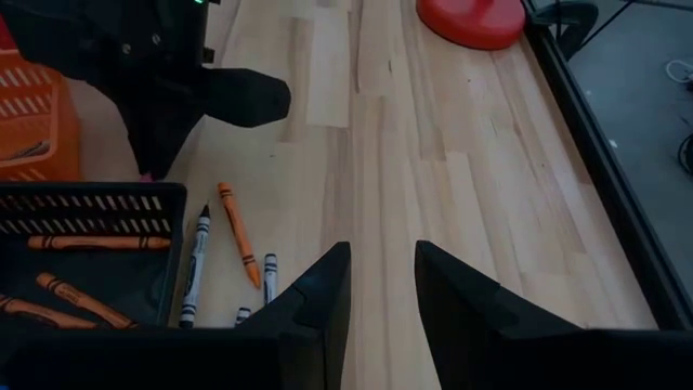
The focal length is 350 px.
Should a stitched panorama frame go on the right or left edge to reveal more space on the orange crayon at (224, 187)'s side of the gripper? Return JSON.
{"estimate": "left"}
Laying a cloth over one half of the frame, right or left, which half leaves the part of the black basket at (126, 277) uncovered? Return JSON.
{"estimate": "right"}
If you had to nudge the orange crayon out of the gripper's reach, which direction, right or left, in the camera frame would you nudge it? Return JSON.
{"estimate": "left"}
